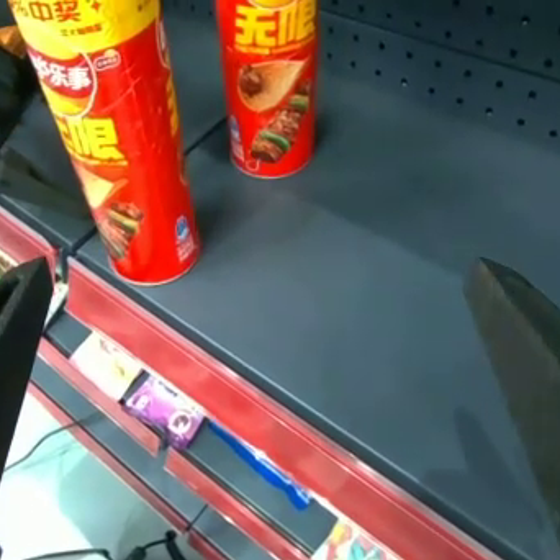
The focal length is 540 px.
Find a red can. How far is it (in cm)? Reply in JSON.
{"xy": [269, 27], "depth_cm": 31.6}
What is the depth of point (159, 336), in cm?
35.2
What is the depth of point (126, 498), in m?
1.192
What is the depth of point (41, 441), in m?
1.266
